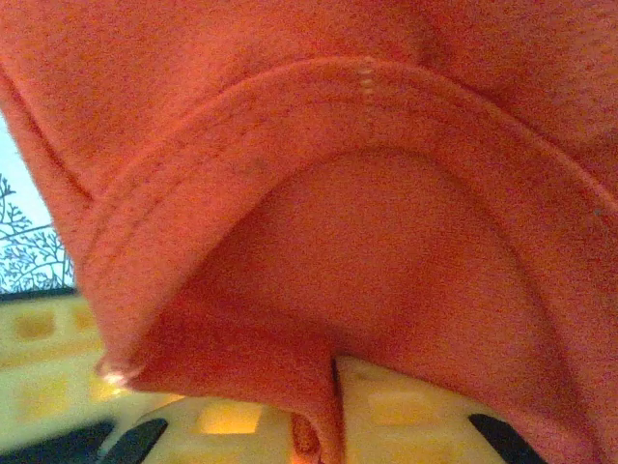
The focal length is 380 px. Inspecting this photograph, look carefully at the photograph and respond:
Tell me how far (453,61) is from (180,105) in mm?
48

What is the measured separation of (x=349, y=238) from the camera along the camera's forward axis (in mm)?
80

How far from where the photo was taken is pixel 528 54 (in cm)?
6.1

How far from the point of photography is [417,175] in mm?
75

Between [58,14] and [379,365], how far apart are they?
0.292ft

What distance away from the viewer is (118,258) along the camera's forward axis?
0.208 ft

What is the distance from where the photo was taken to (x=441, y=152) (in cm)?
7.2

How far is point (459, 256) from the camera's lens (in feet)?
0.26

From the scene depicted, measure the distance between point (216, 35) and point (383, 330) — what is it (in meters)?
0.07

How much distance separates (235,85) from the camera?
6.3 centimetres

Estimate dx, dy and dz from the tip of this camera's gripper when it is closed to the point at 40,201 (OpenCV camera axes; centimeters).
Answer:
(-7.8, -4.4, 1.2)

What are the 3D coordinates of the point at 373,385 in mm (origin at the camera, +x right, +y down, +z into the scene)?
(12, 30, 74)

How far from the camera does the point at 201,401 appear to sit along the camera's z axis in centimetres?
6.9

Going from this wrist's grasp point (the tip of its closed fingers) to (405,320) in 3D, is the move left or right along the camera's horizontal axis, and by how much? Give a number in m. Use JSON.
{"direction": "right", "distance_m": 0.020}

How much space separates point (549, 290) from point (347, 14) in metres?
0.07

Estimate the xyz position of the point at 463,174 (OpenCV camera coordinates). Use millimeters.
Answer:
(30, -11, 73)

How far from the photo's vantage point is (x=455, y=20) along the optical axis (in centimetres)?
6.2

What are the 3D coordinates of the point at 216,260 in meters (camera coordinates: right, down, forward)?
(-0.020, 0.006, 0.078)

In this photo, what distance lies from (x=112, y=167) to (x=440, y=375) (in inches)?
3.13

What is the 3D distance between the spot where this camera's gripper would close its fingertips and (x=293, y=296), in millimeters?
24

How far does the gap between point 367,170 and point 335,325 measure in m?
0.04
